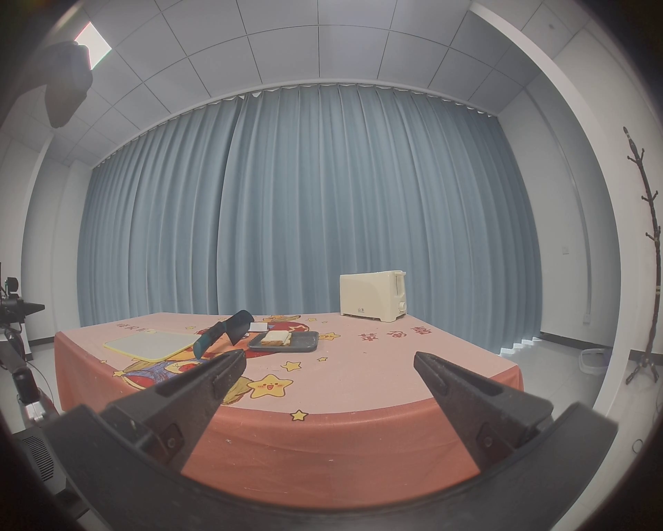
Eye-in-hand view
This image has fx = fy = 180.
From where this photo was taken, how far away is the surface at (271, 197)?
1.25 m.
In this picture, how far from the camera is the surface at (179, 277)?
1.23 m.
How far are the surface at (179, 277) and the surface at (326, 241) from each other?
1.27 m.
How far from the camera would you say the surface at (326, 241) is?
1.24 m.
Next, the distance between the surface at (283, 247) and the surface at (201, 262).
0.69 m.
